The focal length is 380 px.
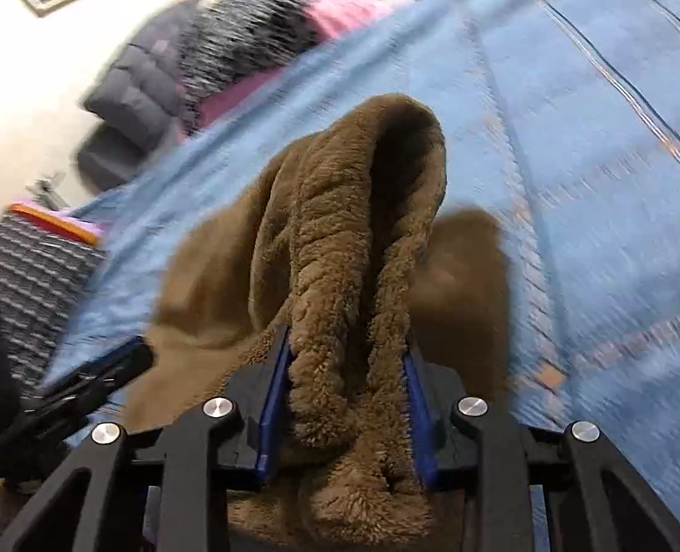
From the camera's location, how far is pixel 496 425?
0.071m

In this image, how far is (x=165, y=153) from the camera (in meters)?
1.365

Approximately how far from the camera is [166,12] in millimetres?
1683

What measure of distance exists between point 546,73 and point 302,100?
44.5 cm

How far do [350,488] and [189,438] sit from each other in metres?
0.044

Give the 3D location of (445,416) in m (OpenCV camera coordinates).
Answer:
(0.024, 0.032, 0.080)

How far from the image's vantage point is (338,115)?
53.8 cm

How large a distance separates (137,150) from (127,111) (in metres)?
0.192

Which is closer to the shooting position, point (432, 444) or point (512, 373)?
point (432, 444)

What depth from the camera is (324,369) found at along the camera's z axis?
10.0 cm

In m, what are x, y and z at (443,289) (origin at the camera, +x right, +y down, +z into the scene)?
(0.054, 0.007, 0.193)

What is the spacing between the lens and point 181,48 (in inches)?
54.94

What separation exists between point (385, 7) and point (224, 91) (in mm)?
885

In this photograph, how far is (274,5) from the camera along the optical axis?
93.1 cm

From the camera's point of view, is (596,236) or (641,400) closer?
(641,400)

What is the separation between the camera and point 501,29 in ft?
1.327

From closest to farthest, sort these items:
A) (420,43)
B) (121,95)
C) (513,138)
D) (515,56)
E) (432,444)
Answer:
(432,444) → (513,138) → (515,56) → (420,43) → (121,95)

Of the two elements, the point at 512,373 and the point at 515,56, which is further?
the point at 515,56

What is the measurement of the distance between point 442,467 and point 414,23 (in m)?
0.670

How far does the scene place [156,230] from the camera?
2.327ft

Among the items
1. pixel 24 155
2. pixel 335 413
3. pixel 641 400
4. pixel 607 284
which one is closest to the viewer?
pixel 335 413

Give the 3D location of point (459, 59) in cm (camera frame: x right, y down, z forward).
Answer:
(16.0, -28.5, 42.6)

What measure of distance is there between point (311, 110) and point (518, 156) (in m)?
0.414
